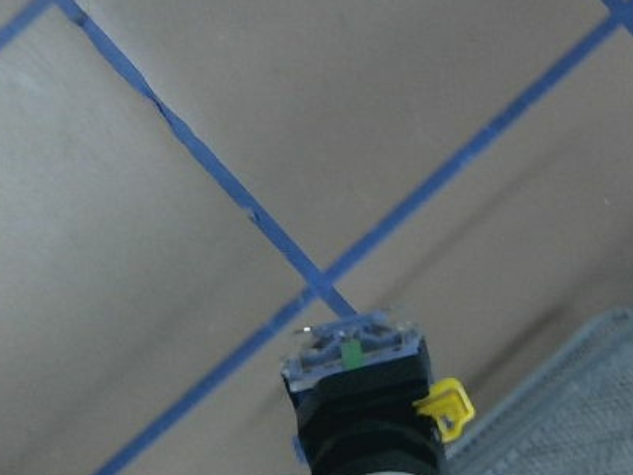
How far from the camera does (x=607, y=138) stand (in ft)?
1.406

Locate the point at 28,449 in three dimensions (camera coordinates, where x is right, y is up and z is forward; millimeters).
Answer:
(-174, -128, 442)

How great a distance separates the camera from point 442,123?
17.04 inches

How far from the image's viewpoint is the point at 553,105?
1.412 feet

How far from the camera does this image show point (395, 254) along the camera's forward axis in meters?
0.434

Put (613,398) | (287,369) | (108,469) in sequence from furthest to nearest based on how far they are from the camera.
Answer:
1. (108,469)
2. (613,398)
3. (287,369)

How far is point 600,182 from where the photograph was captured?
1.406ft

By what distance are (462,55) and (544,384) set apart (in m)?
0.199

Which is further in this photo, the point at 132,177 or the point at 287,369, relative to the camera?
the point at 132,177

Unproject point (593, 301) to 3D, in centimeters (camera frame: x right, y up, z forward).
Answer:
(16.4, -3.8, 42.8)

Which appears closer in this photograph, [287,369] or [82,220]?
[287,369]

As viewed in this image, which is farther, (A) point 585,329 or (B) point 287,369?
(A) point 585,329

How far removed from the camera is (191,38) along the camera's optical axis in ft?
1.439

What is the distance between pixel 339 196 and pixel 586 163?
14.7 centimetres

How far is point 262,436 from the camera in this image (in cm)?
43.7

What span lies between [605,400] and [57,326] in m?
0.326

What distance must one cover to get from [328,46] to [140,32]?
11.2 cm

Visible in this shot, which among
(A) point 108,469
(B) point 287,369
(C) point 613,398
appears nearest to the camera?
(B) point 287,369

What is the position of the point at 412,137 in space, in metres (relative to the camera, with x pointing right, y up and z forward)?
(0.057, 0.059, 0.433)

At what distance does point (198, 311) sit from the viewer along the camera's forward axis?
1.438 feet

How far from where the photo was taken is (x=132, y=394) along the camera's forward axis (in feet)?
1.442

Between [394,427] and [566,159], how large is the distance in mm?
311

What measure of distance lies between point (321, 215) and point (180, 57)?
0.413 feet
